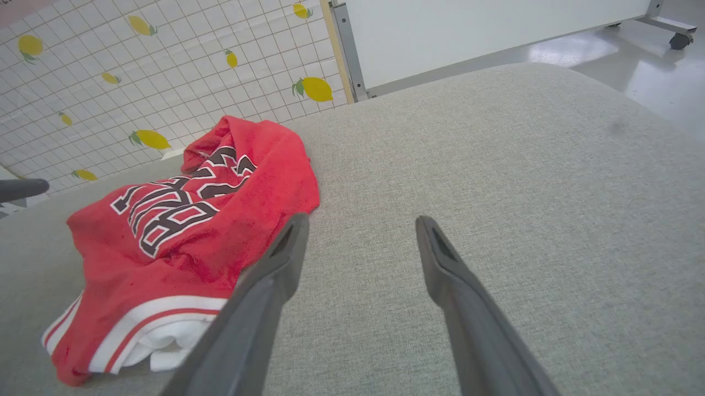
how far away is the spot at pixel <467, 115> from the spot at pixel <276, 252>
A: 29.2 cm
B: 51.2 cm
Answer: A
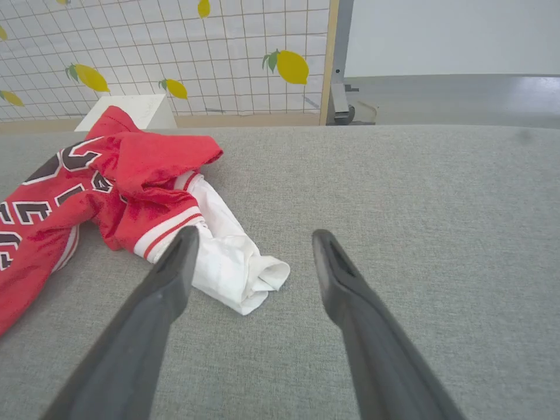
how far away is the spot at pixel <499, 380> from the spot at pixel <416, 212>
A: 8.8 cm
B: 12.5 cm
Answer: B
